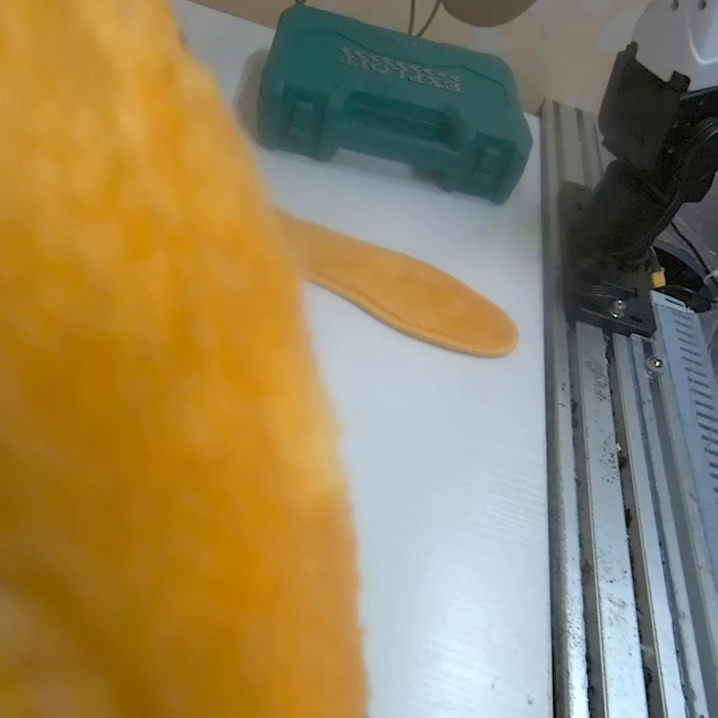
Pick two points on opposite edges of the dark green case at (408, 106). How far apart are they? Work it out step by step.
Real size ≈ 23.6 cm
Edge pixels: (263, 70), (530, 136)
Size in pixels = √((530 - 263)² + (136 - 70)²) = 275 px
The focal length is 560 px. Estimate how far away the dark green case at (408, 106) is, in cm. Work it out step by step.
Distance from the camera = focal length × real size / size in pixels = 560 × 23.6 / 275 = 48.1 cm
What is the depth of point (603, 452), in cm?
35.7
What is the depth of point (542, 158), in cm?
59.5
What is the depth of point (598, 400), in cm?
38.5
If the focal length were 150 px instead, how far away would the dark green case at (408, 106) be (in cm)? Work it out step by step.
Distance from the camera = focal length × real size / size in pixels = 150 × 23.6 / 275 = 12.9 cm
